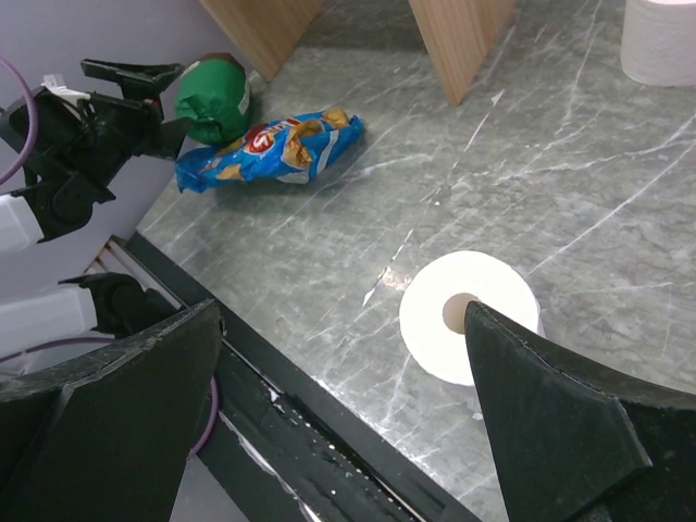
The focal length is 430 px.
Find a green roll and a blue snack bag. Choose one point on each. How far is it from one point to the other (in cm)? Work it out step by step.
Green roll: at (213, 87), depth ≈ 67.8 cm
Blue snack bag: at (290, 149), depth ≈ 51.3 cm
Gap in the image plane ≈ 20.6 cm
Depth gap = 67.8 - 51.3 = 16.5 cm
Distance = √(gap in the image plane² + depth gap²) = √(20.6² + 16.5²) = 26.4 cm
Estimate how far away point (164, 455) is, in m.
0.107
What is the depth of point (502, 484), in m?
0.112
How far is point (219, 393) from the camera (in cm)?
54.4
